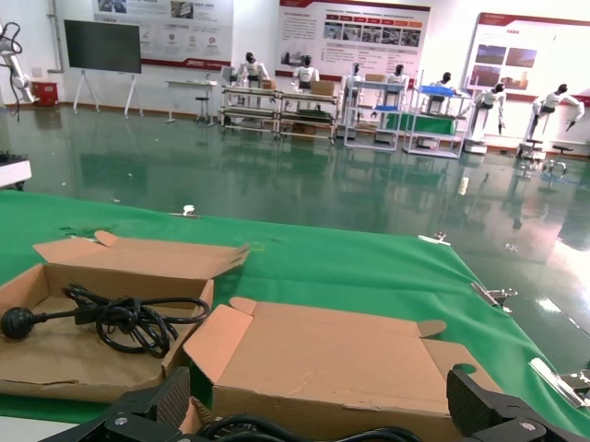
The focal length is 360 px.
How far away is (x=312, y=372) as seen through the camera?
0.374 metres

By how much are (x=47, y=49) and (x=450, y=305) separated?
7.730 meters

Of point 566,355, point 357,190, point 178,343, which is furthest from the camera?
point 357,190

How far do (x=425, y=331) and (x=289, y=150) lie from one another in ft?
17.609

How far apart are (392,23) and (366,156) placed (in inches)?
98.09

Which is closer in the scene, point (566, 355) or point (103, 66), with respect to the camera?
point (566, 355)

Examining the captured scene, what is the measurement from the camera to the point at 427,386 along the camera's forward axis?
37.4 centimetres

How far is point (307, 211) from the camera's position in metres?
3.478

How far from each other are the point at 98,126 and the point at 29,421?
254.14 inches

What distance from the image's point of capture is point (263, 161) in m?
4.989

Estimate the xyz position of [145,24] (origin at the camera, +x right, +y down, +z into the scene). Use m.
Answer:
(-2.628, -3.450, 6.190)

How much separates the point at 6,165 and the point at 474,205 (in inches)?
176.46

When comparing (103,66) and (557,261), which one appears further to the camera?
(103,66)

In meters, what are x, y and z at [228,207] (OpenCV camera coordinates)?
(-0.639, -0.145, 3.363)

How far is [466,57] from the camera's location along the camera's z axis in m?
6.103

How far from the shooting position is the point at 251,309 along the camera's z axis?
0.520m

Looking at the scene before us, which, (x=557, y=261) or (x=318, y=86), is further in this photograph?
(x=318, y=86)

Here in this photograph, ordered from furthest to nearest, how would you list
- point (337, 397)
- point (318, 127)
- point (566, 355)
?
point (318, 127) > point (566, 355) > point (337, 397)

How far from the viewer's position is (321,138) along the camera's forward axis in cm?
667.8

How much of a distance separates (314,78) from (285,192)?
3209 millimetres

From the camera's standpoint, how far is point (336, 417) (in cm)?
32.4

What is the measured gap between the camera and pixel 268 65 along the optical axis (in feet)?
21.372

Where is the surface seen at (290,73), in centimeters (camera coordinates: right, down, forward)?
(-11.1, -273.1, 654.6)
